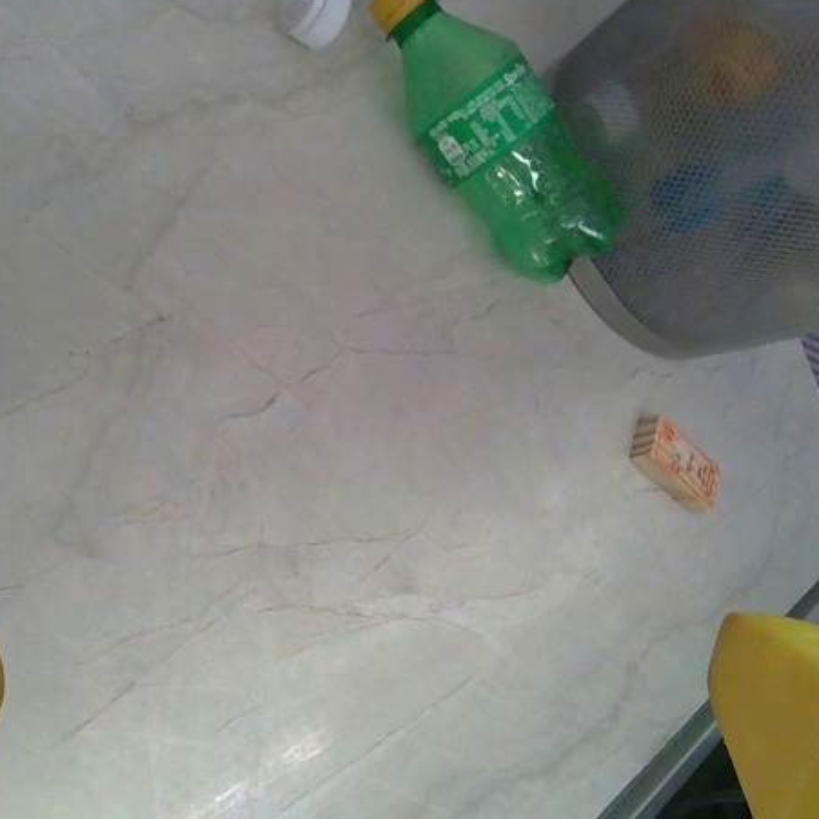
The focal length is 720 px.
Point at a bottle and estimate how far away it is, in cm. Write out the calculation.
Location: (491, 128)
Edges: (432, 158), (542, 84)
Span in pixels = √((542 − 432)² + (158 − 84)²) = 133 px
True span ≈ 6.0 cm
Depth = focal length × true span / span in pixels = 720 × 6.0 / 133 = 32.5 cm
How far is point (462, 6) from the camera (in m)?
0.410
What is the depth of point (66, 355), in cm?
25.1
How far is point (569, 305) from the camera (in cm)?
40.1
